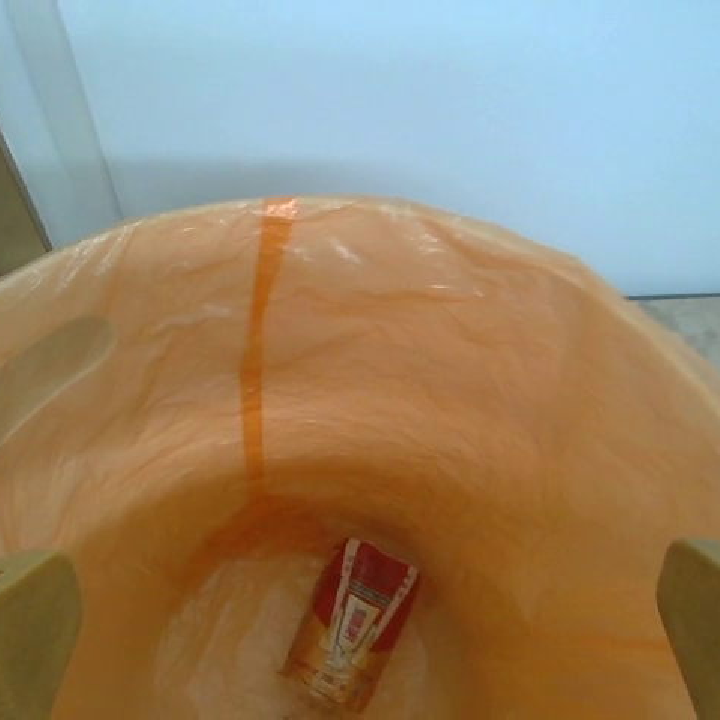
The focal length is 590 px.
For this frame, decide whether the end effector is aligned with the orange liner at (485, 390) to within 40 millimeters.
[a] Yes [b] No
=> b
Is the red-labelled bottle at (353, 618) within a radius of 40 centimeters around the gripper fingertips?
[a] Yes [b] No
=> a
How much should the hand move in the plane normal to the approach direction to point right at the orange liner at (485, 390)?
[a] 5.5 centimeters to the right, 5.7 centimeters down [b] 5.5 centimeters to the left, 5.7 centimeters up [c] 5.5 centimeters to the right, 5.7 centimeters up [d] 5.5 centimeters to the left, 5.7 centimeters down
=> a
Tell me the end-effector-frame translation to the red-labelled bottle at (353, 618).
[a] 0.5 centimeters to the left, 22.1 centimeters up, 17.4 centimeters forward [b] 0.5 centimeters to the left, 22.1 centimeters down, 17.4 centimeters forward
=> b
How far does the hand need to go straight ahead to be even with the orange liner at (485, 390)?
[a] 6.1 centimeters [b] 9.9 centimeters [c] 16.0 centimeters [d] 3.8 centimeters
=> c
